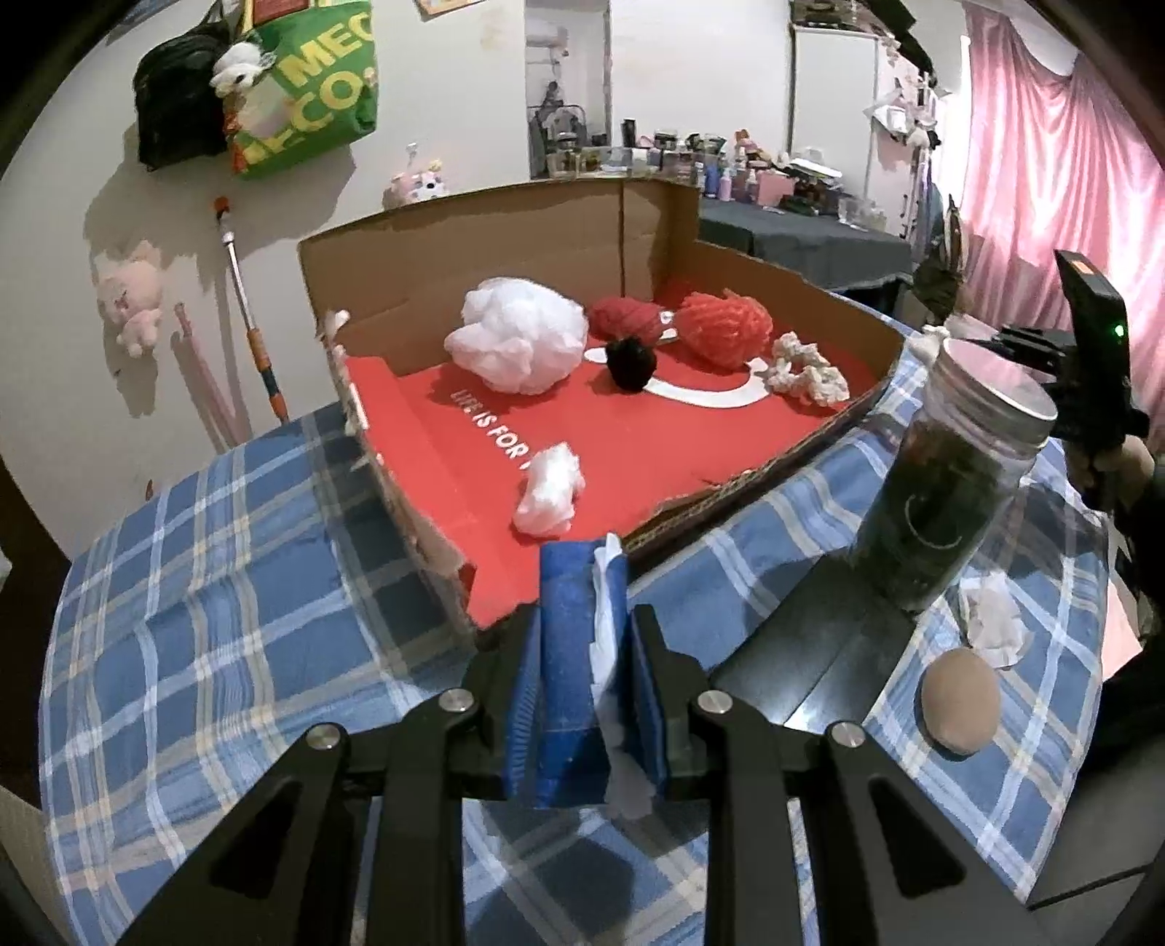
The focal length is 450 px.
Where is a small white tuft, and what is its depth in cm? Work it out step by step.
Location: (550, 488)
Endpoints: (526, 483), (574, 497)
Span in the image = sqrt((574 - 526)^2 + (497 - 483)^2) = 50 px
Actual span ≈ 2.4 cm
Distance from the camera = focal length * actual span / span in the image = 450 * 2.4 / 50 = 21.6 cm
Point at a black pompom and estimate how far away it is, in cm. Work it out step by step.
Location: (630, 361)
Endpoints: (608, 370), (657, 359)
Span in the image = sqrt((657 - 608)^2 + (370 - 359)^2) = 50 px
Actual span ≈ 3.4 cm
Distance from the camera = focal length * actual span / span in the image = 450 * 3.4 / 50 = 30.6 cm
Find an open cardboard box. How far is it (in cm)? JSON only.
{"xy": [474, 241], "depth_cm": 30.0}
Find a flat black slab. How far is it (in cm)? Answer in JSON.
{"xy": [823, 641], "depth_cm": 10.7}
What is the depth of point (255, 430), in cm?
94.8
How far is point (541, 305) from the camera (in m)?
0.278
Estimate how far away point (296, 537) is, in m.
0.216
